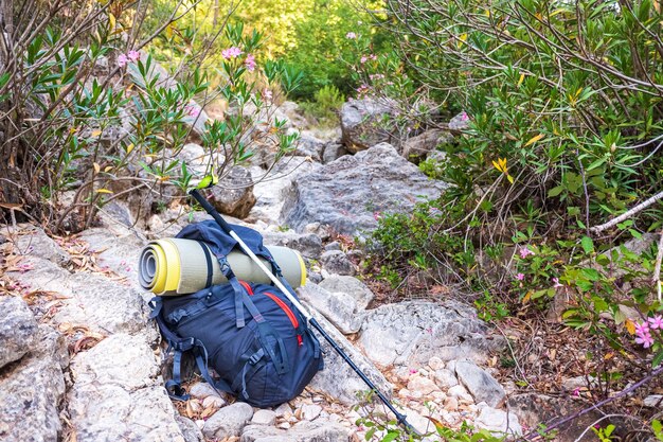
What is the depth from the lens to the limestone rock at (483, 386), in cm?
330.3
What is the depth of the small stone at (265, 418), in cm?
276.6
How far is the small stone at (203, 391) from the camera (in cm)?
286.7
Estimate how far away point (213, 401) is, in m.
2.805
